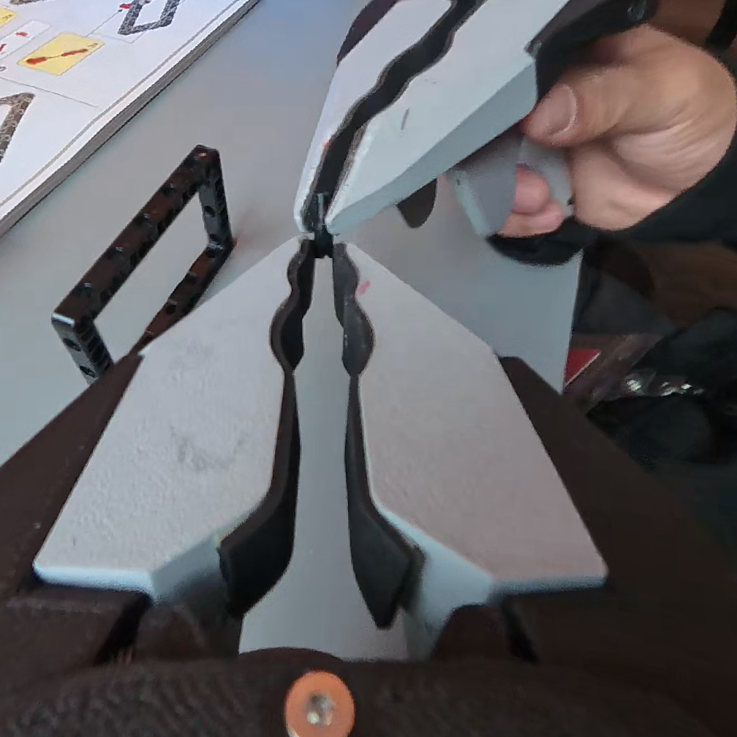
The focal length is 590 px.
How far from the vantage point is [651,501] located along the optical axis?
0.255 feet

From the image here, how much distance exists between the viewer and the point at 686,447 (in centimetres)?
21.7

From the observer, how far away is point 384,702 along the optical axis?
55mm

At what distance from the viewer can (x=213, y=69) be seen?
32.0cm

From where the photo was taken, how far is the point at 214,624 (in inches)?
3.00

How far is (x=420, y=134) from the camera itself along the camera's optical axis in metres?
0.14

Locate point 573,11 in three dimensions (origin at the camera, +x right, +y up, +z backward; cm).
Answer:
(5.1, 9.1, -14.2)

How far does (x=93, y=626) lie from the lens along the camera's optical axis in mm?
61

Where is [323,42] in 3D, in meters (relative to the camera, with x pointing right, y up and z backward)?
(-0.029, 0.206, -0.342)

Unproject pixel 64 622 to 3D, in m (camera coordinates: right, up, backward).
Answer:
(-0.031, -0.025, -0.061)

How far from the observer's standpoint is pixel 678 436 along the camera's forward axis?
0.726 feet

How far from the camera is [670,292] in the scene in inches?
46.07
